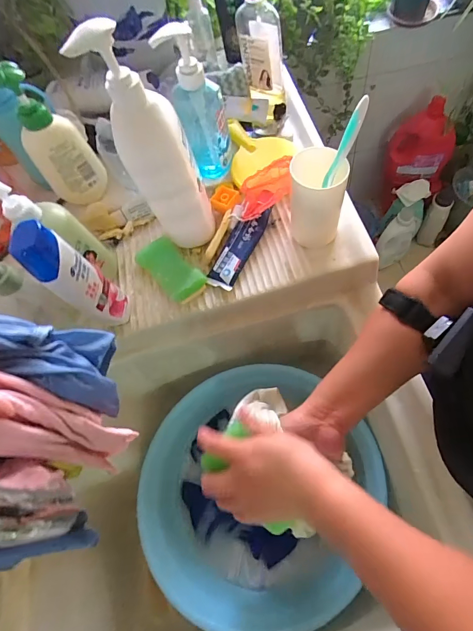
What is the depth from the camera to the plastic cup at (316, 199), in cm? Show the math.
Edge pixels: (317, 146), (317, 248)
Real span across the view: about 13.4 cm
Span in pixels = 248 - 146 = 102 px
Focal length: about 350 px
Depth = focal length * real span / span in pixels = 350 * 13.4 / 102 = 46.0 cm
